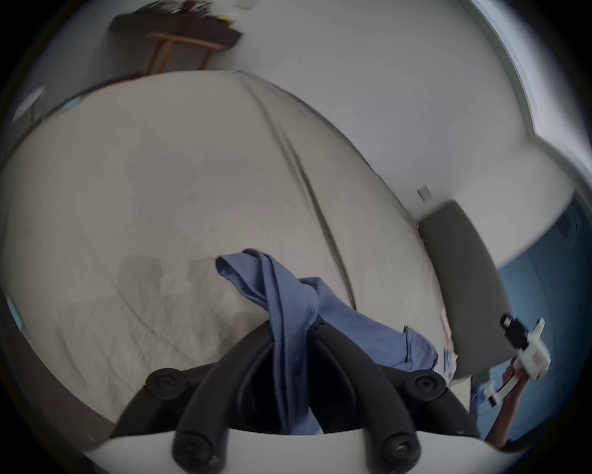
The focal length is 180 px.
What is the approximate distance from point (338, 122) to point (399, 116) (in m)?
0.48

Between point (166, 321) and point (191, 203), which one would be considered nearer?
point (166, 321)

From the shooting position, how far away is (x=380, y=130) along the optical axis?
1058mm

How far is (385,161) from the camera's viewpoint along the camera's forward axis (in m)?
1.23

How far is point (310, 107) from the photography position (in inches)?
40.84

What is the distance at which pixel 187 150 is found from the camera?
249 mm

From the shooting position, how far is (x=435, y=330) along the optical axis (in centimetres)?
61.4

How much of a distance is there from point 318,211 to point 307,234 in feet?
0.29

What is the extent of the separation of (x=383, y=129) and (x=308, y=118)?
2.067 feet

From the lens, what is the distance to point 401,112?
910 mm

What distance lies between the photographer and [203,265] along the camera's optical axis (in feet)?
0.61

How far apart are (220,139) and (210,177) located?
128mm

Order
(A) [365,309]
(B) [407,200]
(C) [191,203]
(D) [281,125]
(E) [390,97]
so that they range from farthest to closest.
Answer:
(B) [407,200] > (E) [390,97] > (D) [281,125] > (A) [365,309] > (C) [191,203]

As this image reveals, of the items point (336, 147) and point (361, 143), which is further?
point (361, 143)

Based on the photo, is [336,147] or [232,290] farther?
[336,147]

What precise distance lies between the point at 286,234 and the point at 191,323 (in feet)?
0.67

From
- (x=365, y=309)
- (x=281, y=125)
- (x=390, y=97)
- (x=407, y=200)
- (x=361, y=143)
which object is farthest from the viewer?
(x=407, y=200)

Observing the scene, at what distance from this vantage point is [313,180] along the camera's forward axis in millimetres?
465

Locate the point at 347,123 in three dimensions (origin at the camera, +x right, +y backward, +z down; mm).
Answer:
(372, -1084, -839)

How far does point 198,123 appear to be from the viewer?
0.976 ft

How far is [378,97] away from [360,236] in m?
1.13

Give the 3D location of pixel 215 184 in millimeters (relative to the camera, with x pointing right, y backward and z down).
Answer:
(-131, -258, -87)

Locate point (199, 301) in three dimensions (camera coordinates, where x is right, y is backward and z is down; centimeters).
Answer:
(-10.4, -16.2, 6.8)
